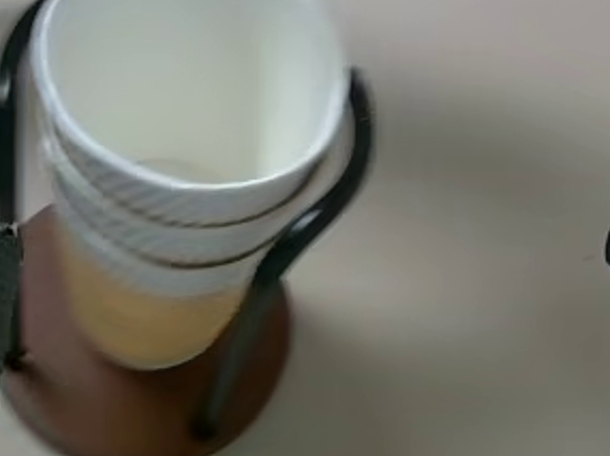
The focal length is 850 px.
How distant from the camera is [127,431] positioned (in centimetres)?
26.9

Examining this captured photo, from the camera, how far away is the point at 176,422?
27.5 centimetres

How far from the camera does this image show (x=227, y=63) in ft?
0.73

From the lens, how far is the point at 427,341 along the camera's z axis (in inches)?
12.37

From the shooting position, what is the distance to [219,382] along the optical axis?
0.829 feet

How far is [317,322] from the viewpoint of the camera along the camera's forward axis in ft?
1.02

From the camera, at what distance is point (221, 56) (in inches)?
8.74

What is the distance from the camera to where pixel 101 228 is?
19.3 centimetres

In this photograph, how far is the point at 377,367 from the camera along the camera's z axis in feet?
1.00
